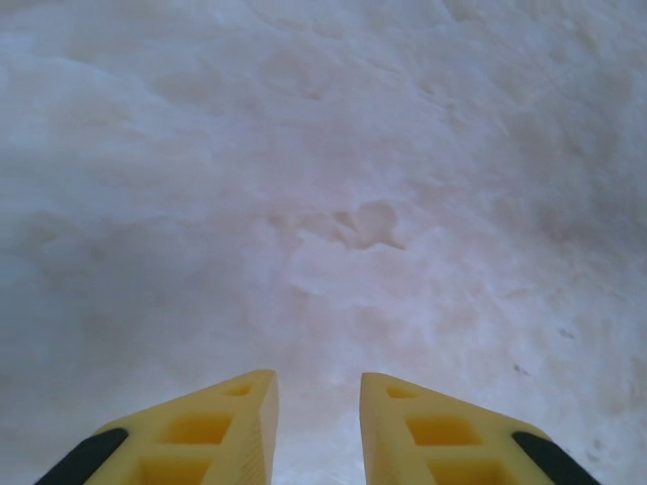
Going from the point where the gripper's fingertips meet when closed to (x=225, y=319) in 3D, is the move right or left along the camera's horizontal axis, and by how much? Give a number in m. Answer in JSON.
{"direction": "left", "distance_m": 0.040}

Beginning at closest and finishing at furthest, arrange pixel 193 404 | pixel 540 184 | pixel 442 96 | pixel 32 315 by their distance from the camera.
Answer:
1. pixel 193 404
2. pixel 32 315
3. pixel 442 96
4. pixel 540 184

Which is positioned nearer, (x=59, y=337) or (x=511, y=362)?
(x=59, y=337)

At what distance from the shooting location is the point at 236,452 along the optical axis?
0.059m

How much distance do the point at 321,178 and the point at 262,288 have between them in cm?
6.7

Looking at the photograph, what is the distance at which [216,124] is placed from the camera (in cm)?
19.0

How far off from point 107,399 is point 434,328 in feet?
0.523

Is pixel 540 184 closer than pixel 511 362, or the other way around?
pixel 511 362

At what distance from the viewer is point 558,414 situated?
0.244m

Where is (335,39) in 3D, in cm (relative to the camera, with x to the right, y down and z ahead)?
(1.1, -12.2, 23.4)

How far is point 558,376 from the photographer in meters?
0.252

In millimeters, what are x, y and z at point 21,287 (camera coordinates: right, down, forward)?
(-107, 15, 143)

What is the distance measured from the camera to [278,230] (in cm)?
19.1

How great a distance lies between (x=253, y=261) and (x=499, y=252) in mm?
163

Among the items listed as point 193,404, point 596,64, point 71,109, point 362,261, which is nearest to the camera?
point 193,404

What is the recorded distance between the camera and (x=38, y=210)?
151 millimetres

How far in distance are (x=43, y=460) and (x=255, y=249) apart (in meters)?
0.109

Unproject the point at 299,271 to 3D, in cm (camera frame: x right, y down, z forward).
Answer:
(-0.8, 1.2, 19.1)

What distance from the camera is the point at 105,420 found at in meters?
0.145

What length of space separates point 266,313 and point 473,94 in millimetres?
214

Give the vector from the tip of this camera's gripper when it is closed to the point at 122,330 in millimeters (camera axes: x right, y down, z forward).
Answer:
(-76, -1, 60)

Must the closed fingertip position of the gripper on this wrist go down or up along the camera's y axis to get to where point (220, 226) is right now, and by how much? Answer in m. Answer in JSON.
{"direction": "up", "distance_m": 0.043}

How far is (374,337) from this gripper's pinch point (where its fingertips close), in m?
0.111

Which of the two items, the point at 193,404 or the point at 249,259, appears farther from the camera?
the point at 249,259

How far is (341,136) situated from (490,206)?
113 mm

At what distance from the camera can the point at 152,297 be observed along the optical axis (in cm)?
16.1

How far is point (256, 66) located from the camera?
0.206 metres
